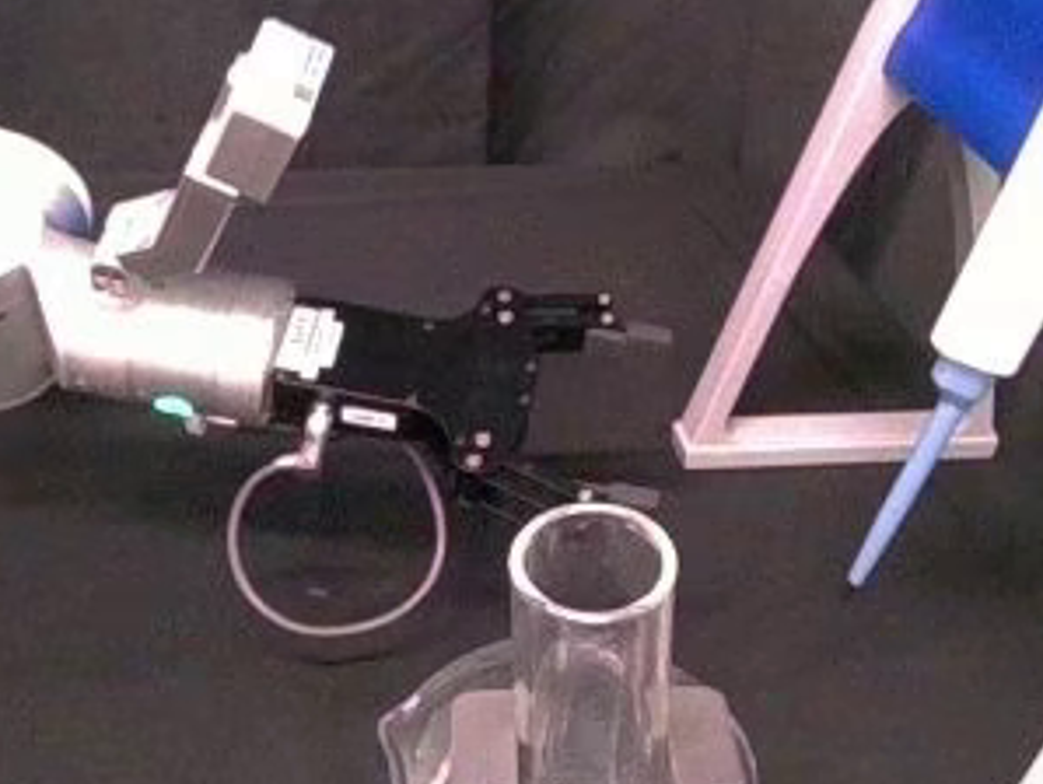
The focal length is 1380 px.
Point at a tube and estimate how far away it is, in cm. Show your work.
Pixel: (593, 565)
Edges: (519, 759), (666, 759)
Size in the image = 666 - 519 = 147 px
Actual size ≈ 1.8 cm
Depth = focal length · actual size / size in the image = 1380 · 1.8 / 147 = 16.9 cm
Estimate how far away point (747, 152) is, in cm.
100.0
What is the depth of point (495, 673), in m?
0.382
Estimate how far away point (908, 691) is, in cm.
55.8
